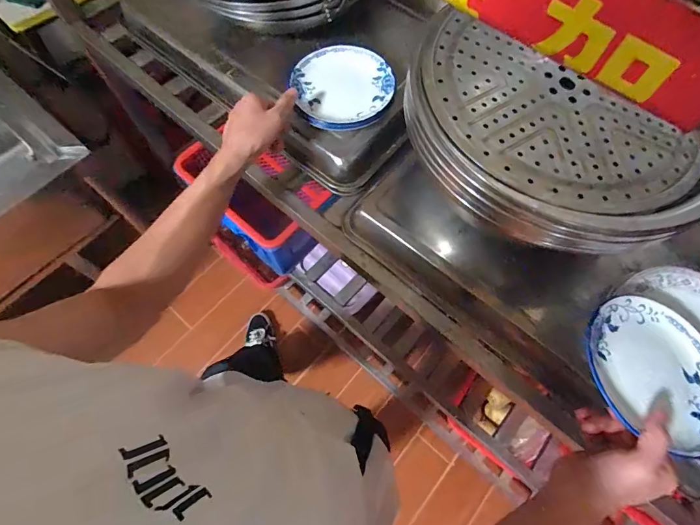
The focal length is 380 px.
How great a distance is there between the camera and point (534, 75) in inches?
16.44

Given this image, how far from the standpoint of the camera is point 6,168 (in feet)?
3.58

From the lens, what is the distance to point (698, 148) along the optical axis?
0.40 metres

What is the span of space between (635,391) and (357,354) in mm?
1012

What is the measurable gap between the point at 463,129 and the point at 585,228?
0.502 ft

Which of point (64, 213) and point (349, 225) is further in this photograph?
point (64, 213)

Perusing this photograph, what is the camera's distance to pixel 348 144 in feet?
1.85

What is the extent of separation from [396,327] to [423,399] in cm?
43.6

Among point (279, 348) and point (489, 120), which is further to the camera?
point (279, 348)

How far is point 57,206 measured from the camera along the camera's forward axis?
103.6 cm

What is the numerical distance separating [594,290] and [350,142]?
40.0 centimetres

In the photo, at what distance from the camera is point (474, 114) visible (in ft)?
1.30

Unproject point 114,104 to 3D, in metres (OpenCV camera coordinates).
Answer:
(-0.654, -0.441, 1.082)

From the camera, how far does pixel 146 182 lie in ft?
4.67

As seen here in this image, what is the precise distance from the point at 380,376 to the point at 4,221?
114.7 cm

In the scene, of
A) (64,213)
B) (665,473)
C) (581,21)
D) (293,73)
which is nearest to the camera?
(581,21)

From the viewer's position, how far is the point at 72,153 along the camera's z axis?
0.83m

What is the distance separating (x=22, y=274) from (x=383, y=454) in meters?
1.08

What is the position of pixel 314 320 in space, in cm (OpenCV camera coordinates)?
(-12.8, 20.6, 139.9)

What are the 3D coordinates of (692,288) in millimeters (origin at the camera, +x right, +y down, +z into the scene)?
(416, 31, 453)

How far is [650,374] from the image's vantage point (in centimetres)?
39.7

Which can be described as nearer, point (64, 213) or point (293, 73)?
point (293, 73)

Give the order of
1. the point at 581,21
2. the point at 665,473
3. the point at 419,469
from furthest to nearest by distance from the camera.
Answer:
the point at 419,469 → the point at 665,473 → the point at 581,21
